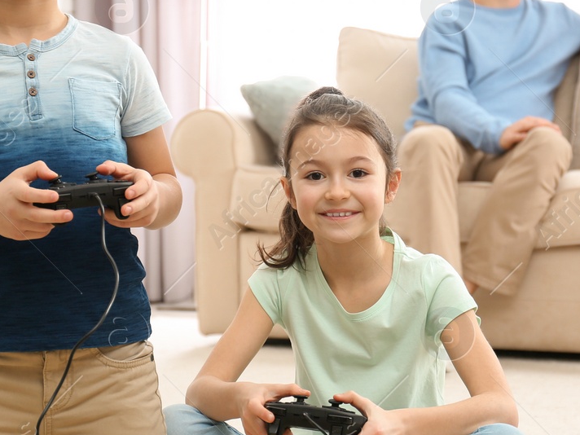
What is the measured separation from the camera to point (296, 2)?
15.5 feet

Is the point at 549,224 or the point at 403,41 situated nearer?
the point at 549,224

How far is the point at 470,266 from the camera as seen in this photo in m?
3.17

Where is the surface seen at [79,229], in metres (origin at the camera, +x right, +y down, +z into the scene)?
(-0.24, 0.01, 1.40)

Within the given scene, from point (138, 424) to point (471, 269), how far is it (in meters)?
1.86

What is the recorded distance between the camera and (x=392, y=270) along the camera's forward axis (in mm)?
1584

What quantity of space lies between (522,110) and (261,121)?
2.42 feet

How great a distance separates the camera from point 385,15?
457cm

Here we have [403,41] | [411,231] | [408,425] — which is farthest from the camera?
[403,41]

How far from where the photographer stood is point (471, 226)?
3212 millimetres

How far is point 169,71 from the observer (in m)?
4.79

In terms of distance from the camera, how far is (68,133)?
55.3 inches

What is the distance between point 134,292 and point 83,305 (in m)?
0.07

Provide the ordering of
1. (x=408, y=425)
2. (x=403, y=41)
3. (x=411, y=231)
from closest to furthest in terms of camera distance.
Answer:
(x=408, y=425) → (x=411, y=231) → (x=403, y=41)

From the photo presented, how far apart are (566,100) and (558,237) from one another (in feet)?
2.21

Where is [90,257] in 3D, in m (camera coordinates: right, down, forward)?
(-0.23, 0.05, 1.42)

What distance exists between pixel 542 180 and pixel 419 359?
5.40ft

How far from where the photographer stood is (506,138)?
321cm

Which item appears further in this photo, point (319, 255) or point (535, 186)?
point (535, 186)

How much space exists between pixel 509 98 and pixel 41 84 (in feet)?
7.46

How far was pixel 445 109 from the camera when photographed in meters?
3.32

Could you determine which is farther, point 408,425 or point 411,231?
point 411,231

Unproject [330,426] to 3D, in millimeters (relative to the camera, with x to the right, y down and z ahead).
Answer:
(43, 220, 1323)
